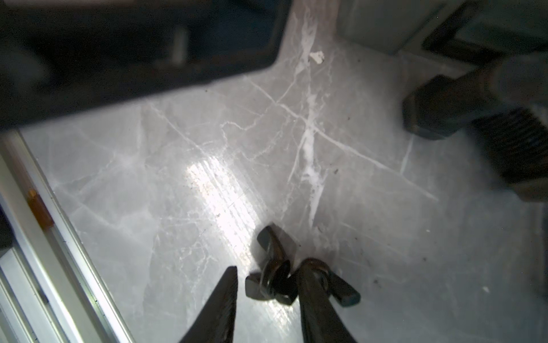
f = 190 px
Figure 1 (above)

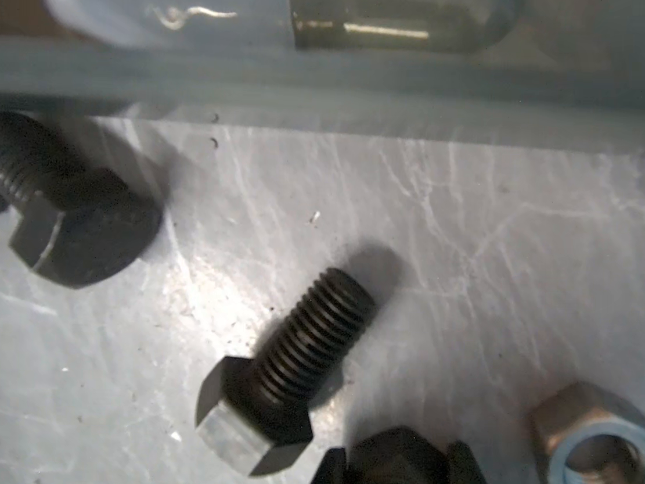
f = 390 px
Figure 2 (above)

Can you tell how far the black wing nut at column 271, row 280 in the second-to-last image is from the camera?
0.097 m
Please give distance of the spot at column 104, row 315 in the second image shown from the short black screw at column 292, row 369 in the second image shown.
0.061 m
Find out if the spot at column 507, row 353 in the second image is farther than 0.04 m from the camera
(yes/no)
Yes
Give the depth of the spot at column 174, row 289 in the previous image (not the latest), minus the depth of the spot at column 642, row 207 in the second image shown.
0.053 m
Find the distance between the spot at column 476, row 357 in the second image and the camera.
0.088 m
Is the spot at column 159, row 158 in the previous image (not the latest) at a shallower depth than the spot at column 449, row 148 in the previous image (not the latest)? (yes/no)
No
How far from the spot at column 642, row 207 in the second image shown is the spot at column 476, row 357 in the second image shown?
0.048 m
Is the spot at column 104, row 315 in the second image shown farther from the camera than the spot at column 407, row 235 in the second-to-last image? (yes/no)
Yes
